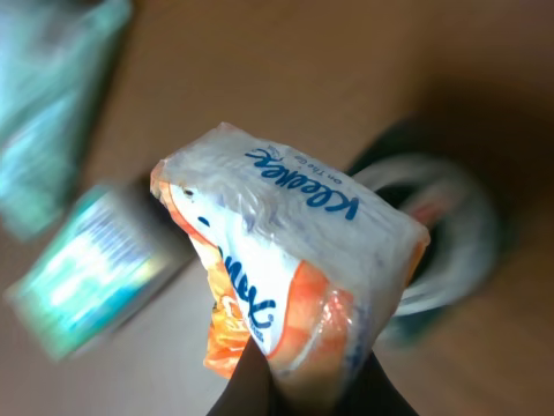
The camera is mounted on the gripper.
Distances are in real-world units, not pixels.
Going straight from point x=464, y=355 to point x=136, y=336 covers 16.5 centimetres.
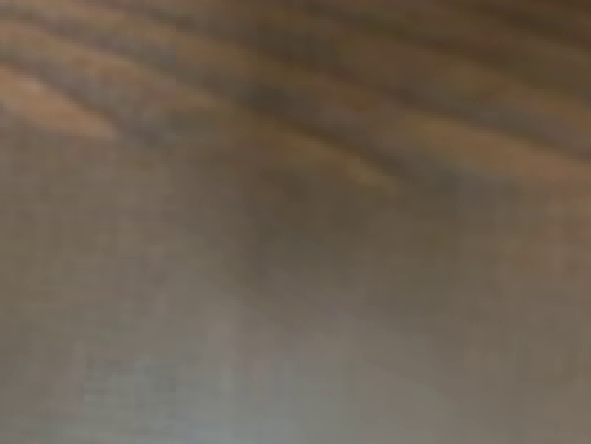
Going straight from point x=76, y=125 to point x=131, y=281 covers 4.3 centimetres.
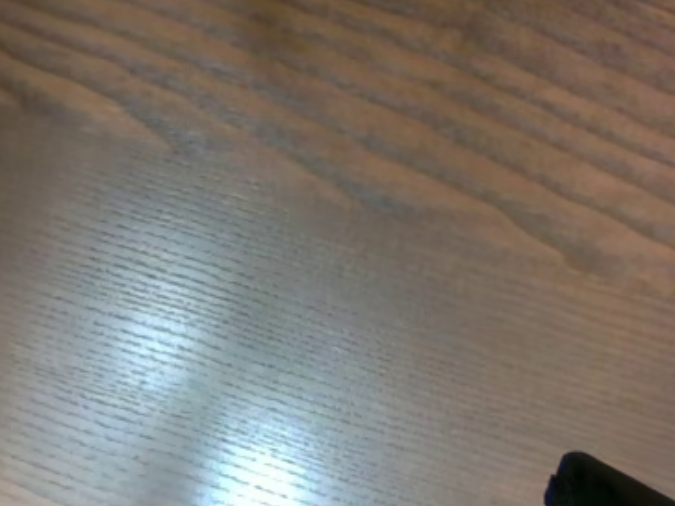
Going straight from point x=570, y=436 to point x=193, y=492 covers 17.0 centimetres.
